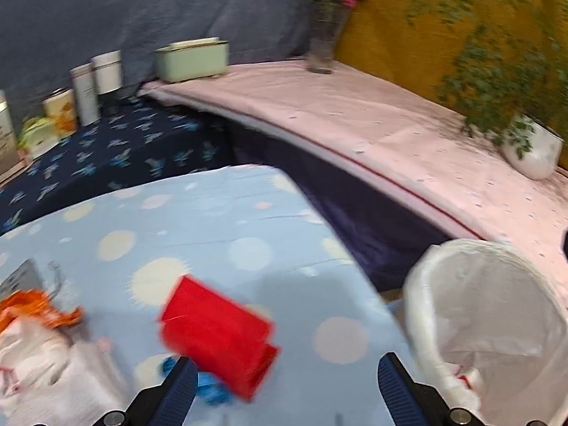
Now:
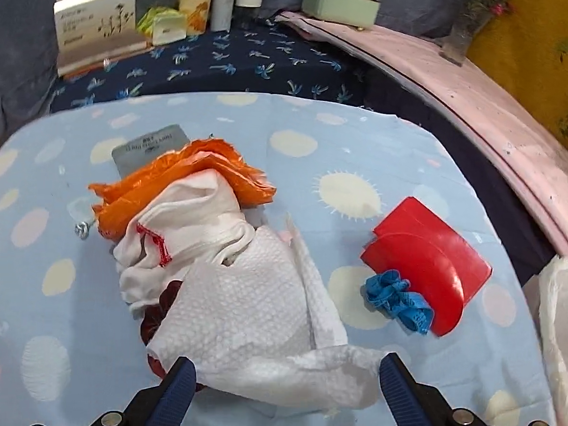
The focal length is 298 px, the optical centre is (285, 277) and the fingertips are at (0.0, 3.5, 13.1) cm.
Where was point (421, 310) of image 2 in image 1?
[208, 387]
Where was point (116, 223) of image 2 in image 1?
out of view
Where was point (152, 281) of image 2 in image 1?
[12, 404]
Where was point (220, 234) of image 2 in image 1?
[43, 361]
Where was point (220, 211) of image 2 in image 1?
[41, 342]
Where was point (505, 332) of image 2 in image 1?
[346, 372]
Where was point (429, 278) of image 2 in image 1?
[208, 354]
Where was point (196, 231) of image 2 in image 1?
[30, 361]
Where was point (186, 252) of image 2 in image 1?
[26, 379]
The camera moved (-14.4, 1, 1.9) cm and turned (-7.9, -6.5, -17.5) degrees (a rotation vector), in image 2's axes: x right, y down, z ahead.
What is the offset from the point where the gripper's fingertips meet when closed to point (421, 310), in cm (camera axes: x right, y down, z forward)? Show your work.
In image 1: (208, 387)
Lens distortion: too large to triangulate
Estimated depth ≈ 19.4 cm
Right of the camera ≈ 9.6 cm
Down from the camera ≈ 2.3 cm
From the fingertips = (right, down, depth) − fingertips = (9.6, 2.3, 19.4) − (0.0, 3.5, 13.1) = (9.6, -1.2, 6.3) cm
Between the fingers? no
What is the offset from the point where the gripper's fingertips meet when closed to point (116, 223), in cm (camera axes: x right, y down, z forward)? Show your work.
In image 1: out of view, so can't triangulate
Estimated depth ≈ 16.0 cm
Right of the camera ≈ -10.4 cm
Down from the camera ≈ -3.4 cm
From the fingertips = (right, down, depth) − fingertips = (-10.4, -3.4, 16.0) − (0.0, 3.5, 13.1) = (-10.4, -6.9, 2.9) cm
Between the fingers? no
